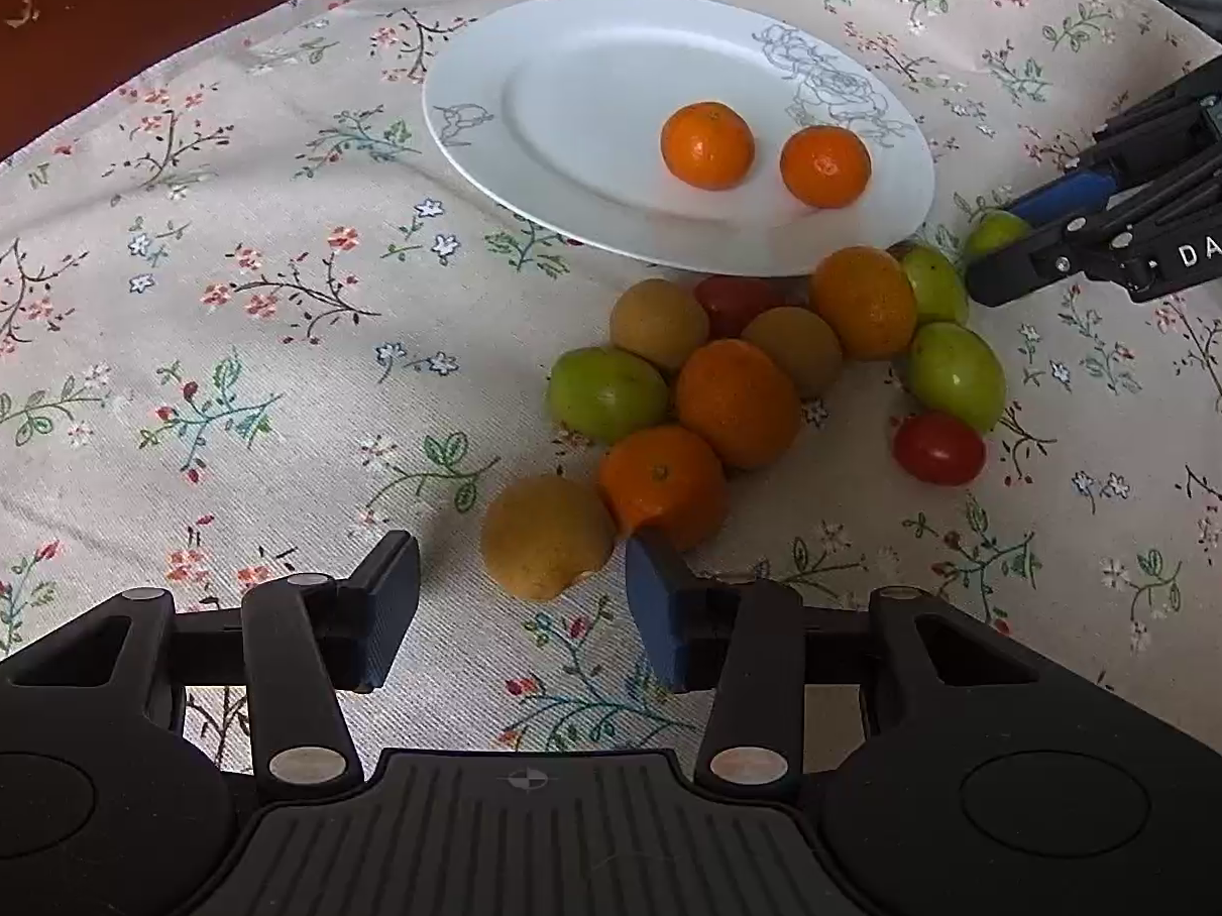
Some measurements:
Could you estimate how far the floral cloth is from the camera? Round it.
8 inches
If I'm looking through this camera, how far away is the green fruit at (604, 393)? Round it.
7 inches
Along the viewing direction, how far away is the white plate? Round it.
11 inches
